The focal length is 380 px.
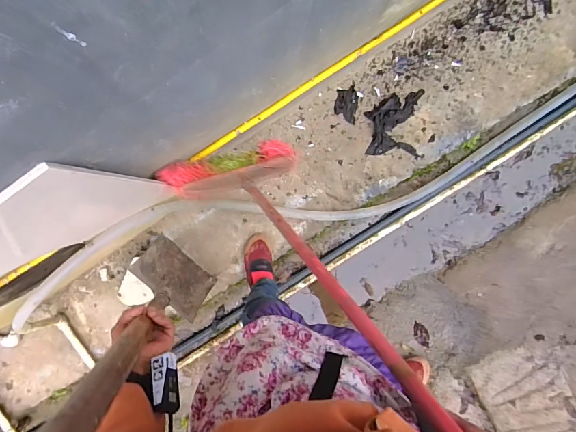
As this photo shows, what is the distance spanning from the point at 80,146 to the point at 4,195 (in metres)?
0.11

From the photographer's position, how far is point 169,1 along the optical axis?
302 mm

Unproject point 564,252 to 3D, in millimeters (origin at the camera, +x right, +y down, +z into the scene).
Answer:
(895, 116, 1324)

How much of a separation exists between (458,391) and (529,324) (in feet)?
1.02

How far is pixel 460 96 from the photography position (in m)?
1.32

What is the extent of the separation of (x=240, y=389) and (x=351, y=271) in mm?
918

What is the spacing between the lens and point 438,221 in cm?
143.7

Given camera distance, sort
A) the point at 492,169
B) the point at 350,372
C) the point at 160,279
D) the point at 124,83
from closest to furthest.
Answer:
the point at 124,83 < the point at 350,372 < the point at 160,279 < the point at 492,169

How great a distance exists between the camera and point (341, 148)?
4.304 ft

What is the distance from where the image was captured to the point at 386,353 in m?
0.48

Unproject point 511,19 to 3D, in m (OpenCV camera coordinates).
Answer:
(0.736, -0.653, 1.306)

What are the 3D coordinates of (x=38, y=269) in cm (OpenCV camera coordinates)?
(-70.0, 15.0, 102.3)

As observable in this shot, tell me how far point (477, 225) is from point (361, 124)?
0.57 meters

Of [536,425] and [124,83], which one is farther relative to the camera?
[536,425]

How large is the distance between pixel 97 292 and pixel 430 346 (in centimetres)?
117.2

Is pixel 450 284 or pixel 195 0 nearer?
pixel 195 0

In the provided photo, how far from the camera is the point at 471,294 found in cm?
138.3

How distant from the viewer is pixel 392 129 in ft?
4.32

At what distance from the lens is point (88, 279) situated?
1.32 m

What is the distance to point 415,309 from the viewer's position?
4.629ft

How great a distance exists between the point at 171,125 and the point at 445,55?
1.06 m

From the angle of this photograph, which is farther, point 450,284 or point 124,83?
point 450,284

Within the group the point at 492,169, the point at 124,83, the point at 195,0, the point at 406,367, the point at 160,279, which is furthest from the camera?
the point at 492,169
